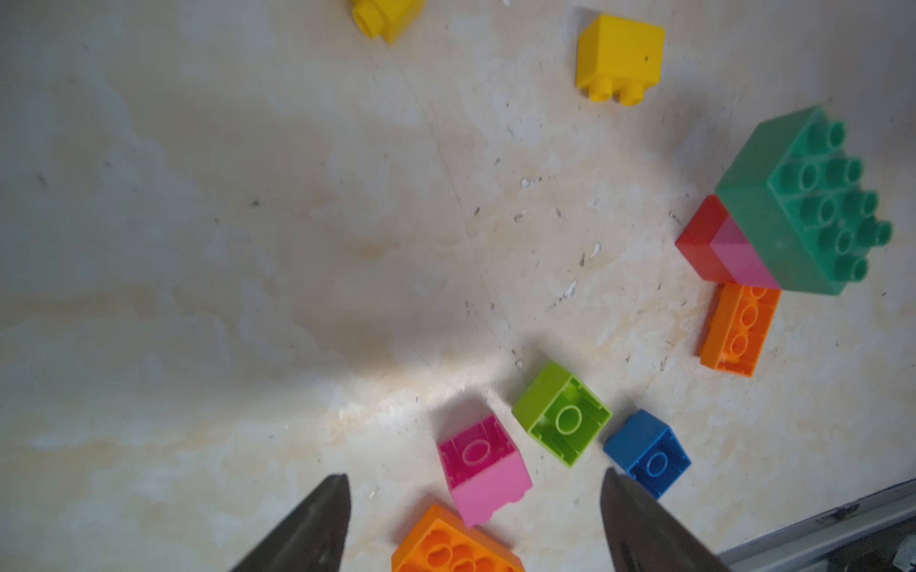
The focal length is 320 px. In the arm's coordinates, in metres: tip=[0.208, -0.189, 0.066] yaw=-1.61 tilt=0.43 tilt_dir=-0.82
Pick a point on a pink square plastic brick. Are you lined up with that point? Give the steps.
Pink square plastic brick: pixel (488, 477)
Where the gripper would land: (432, 402)
Error right in the picture ≈ 0.017 m
Error up in the picture ≈ -0.020 m
Picture right, in the arm's axes = (cos(yaw), sin(yaw)) = (cos(-1.61), sin(-1.61)) = (-0.039, -0.999)
Picture up, in the arm's axes = (-sin(yaw), cos(yaw)) = (0.999, -0.039)
Move = error right * picture right + error up * picture up = 0.017 * (-0.039, -0.999) + (-0.020) * (0.999, -0.039) = (-0.021, -0.016) m
Target = tip + move = (0.208, -0.189) + (-0.021, -0.016) = (0.187, -0.205) m
Distance to move = sqrt((-0.021)^2 + (-0.016)^2) = 0.026 m
Lined up (within 0.02 m)? 0.026 >= 0.02, so no
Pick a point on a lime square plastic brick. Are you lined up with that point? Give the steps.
Lime square plastic brick: pixel (561, 413)
Where the gripper would land: (432, 402)
Error right in the picture ≈ 0.058 m
Error up in the picture ≈ -0.008 m
Picture right, in the arm's axes = (cos(yaw), sin(yaw)) = (cos(-1.61), sin(-1.61)) = (-0.039, -0.999)
Picture up, in the arm's axes = (-sin(yaw), cos(yaw)) = (0.999, -0.039)
Move = error right * picture right + error up * picture up = 0.058 * (-0.039, -0.999) + (-0.008) * (0.999, -0.039) = (-0.010, -0.058) m
Target = tip + move = (0.208, -0.189) + (-0.010, -0.058) = (0.198, -0.247) m
Distance to move = sqrt((-0.010)^2 + (-0.058)^2) = 0.059 m
Lined up (within 0.02 m)? 0.059 >= 0.02, so no
